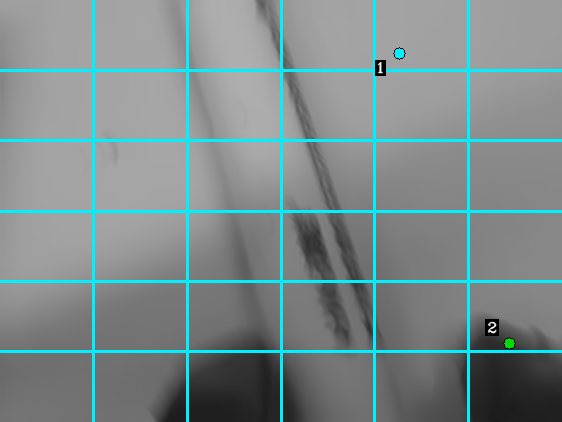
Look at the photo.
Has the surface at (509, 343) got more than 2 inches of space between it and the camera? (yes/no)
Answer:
Yes.
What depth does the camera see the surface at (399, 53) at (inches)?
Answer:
5.4 inches.
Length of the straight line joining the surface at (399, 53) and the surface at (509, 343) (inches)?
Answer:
2.2 inches.
